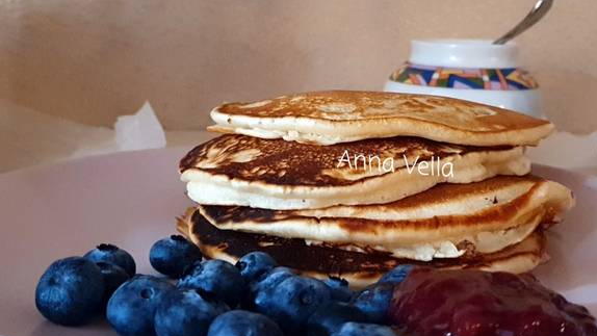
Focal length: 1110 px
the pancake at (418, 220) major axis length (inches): 3.9
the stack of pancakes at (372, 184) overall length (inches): 4.3
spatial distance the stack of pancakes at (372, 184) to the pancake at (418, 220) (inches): 0.6
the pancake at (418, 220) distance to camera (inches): 11.9
